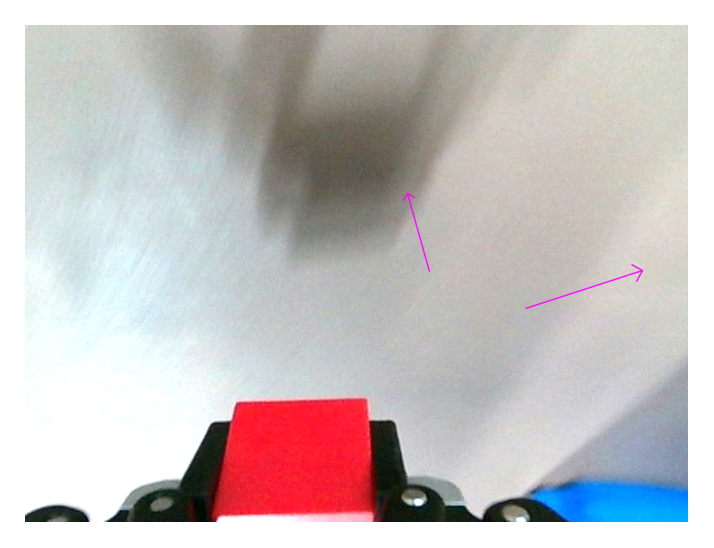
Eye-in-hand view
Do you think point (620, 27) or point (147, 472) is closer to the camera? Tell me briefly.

Point (620, 27) is in front.

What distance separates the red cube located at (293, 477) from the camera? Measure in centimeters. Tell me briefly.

Roughly 13.2 centimeters from the viewpoint.

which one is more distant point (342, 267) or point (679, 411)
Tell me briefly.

The farther one is point (679, 411).

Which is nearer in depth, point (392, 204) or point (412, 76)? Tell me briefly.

Pretty sure it's point (412, 76).

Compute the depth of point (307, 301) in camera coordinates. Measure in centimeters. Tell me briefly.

Around 22.8 centimeters.

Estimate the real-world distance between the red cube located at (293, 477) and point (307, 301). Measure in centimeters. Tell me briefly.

That's roughly 10.3 centimeters.

